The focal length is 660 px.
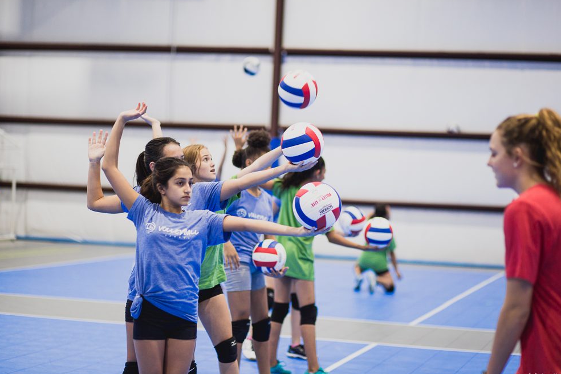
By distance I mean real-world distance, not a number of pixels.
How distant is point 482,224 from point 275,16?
301 inches

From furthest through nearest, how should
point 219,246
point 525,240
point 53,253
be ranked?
1. point 53,253
2. point 219,246
3. point 525,240

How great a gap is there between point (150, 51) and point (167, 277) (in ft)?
51.3

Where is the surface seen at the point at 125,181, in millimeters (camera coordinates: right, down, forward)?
(-883, -31, 3784)

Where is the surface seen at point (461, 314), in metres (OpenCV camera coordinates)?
(2.64, 1.86, 9.68)

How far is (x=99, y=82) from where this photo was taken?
1857 cm

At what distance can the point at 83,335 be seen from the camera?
24.5 ft

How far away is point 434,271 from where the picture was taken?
15551mm

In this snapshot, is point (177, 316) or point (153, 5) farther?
point (153, 5)

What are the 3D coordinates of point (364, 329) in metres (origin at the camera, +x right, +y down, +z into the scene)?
(1.07, 1.81, 8.44)

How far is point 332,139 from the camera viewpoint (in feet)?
57.8

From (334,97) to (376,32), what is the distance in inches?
79.4

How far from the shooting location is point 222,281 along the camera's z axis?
15.7 ft

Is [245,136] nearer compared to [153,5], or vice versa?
[245,136]

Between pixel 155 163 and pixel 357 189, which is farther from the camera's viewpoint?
pixel 357 189

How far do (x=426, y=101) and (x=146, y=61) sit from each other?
7.71 metres

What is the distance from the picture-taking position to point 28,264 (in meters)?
13.3

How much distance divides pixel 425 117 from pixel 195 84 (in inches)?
246

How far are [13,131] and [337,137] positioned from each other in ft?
30.3

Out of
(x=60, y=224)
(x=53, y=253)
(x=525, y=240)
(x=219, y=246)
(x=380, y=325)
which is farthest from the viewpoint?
(x=60, y=224)

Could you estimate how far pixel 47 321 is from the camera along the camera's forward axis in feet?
26.5

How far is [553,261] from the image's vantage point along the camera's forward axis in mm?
2410

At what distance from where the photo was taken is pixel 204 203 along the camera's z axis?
4351 mm
